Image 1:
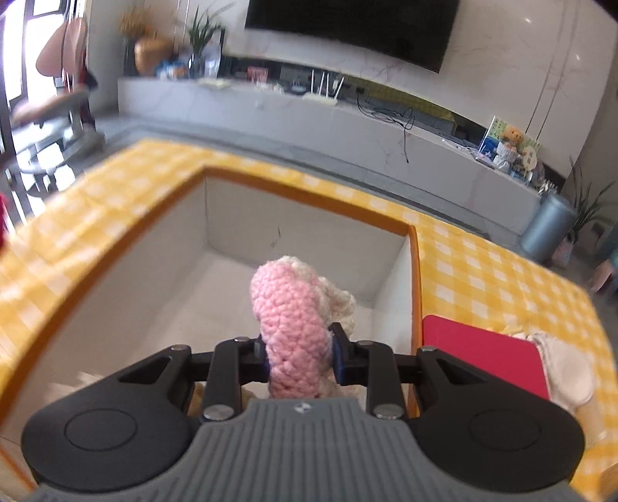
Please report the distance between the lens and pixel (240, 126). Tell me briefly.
Somewhere near 1585 millimetres.
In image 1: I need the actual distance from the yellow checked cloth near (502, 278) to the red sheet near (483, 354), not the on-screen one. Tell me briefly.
Best guess: 330 millimetres.
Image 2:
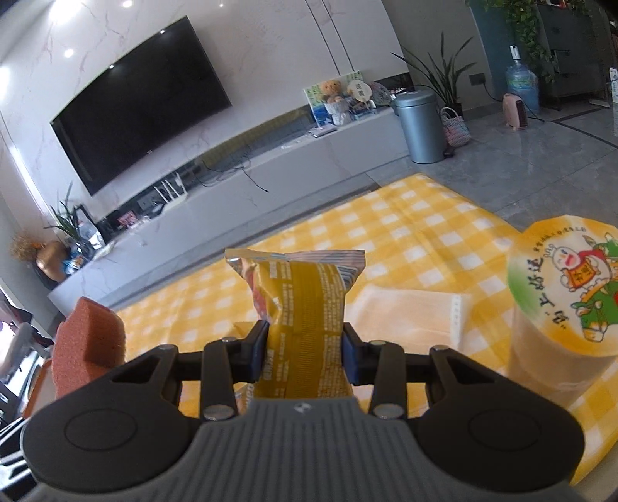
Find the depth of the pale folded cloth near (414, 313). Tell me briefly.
Looks like 303 millimetres.
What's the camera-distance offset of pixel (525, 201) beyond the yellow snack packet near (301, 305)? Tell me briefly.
Around 791 millimetres deeper.
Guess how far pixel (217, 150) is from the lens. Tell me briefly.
About 1662 millimetres.
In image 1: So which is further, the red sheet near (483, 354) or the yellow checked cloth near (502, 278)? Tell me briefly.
The yellow checked cloth, it's more distant.
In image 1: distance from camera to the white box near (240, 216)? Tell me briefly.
Depth: 280 millimetres.
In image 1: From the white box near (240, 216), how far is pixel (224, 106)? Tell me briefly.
Just about 1581 millimetres.
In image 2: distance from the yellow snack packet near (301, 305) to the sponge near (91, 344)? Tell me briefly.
Looks like 126 millimetres.
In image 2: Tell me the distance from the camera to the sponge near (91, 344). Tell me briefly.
About 130 millimetres.
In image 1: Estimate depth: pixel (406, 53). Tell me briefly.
Pixel (406, 53) sits about 1177 millimetres away.
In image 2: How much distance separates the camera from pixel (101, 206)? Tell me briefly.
It's 1700 millimetres away.
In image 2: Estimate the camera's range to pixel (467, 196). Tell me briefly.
1085 millimetres, roughly.
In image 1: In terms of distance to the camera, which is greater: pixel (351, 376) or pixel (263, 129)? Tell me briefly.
Pixel (263, 129) lies farther out.
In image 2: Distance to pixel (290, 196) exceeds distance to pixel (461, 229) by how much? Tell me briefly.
Pixel (290, 196) is farther by 1267 millimetres.
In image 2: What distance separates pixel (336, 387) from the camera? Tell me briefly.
The depth is 110 millimetres.
